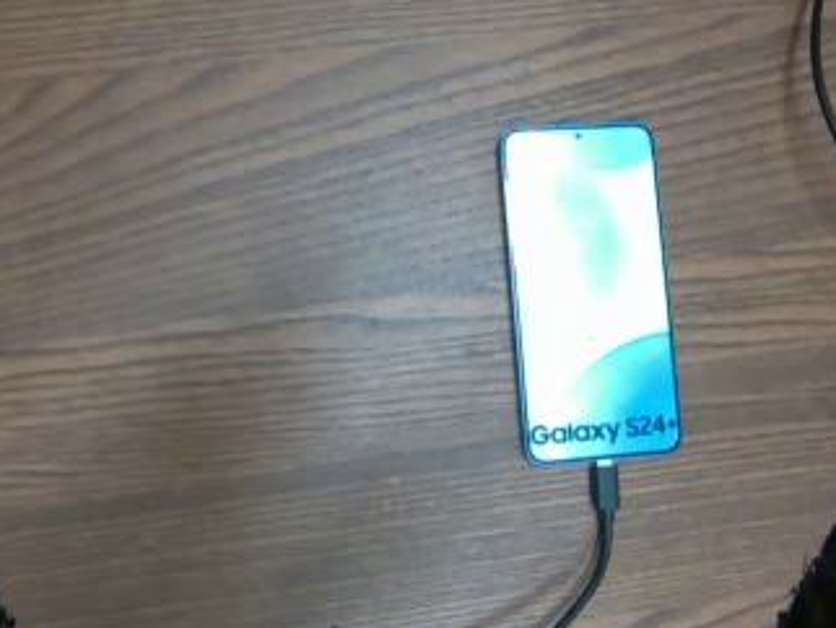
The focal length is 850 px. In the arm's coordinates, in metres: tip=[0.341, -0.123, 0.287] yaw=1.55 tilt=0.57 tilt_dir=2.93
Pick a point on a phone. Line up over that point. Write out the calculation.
Phone: at (580, 169)
Where the gripper would land: (327, 438)
Gap right in the picture ≈ 0.116 m
Gap up in the picture ≈ 0.127 m
Picture right, in the arm's axes = (cos(yaw), sin(yaw)) = (cos(1.55), sin(1.55)) = (0.021, 1.000)
Picture up, in the arm's axes = (-sin(yaw), cos(yaw)) = (-1.000, 0.021)
Move = gap right × picture right + gap up × picture up = 0.116 × (0.021, 1.000) + 0.127 × (-1.000, 0.021) = (-0.125, 0.119) m
Target = tip + move = (0.341, -0.123) + (-0.125, 0.119) = (0.216, -0.004) m
Distance to move = √((-0.125)² + 0.119²) = 0.173 m
Lined up before moving (within 0.02 m)? 0.173 ≥ 0.02, so no
